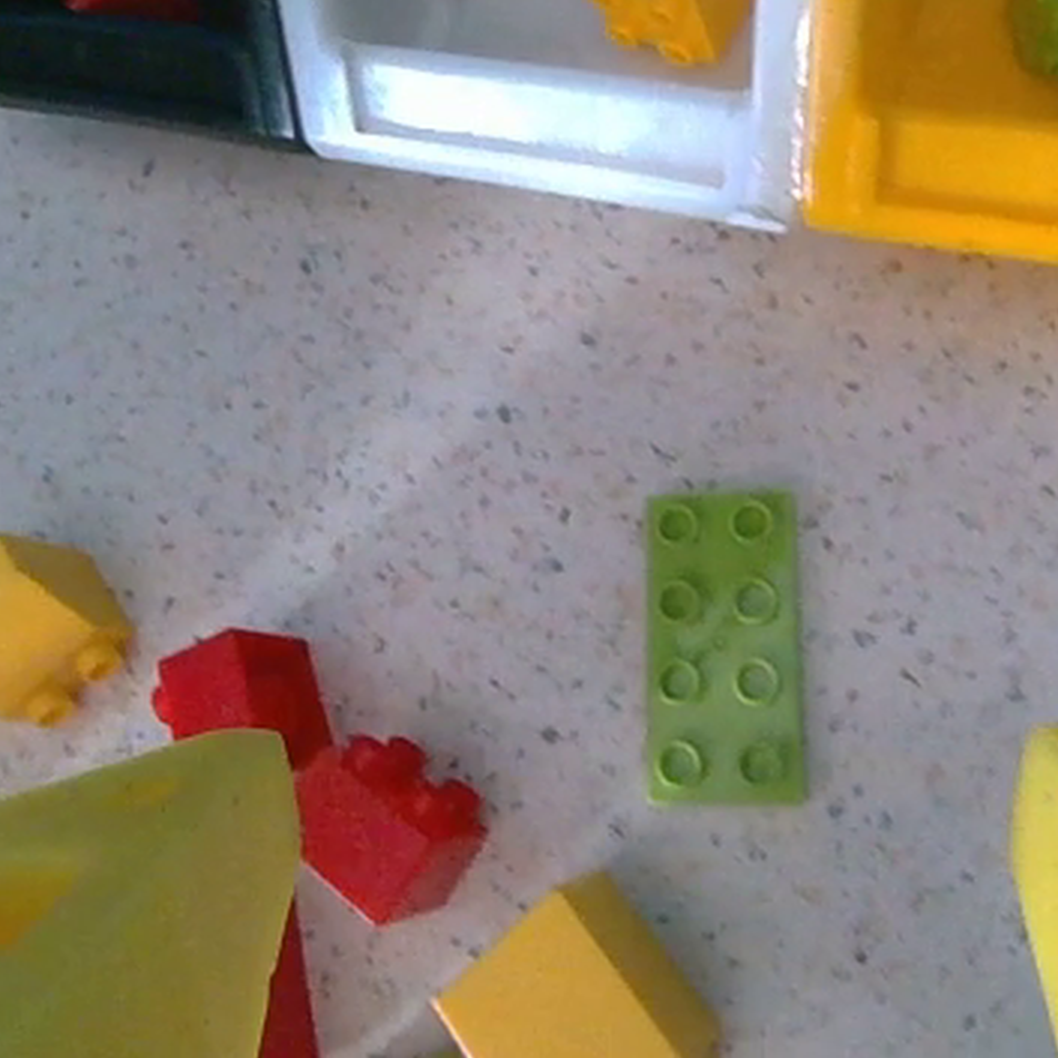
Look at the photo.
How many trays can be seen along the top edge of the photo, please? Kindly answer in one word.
Three
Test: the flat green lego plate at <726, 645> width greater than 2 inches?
no
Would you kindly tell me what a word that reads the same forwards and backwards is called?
It is called a palindrome.
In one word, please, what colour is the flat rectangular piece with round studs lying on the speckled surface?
Green
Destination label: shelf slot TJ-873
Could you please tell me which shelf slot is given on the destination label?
Shelf slot TJ-873
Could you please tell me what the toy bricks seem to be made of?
They seem to be made of plastic.
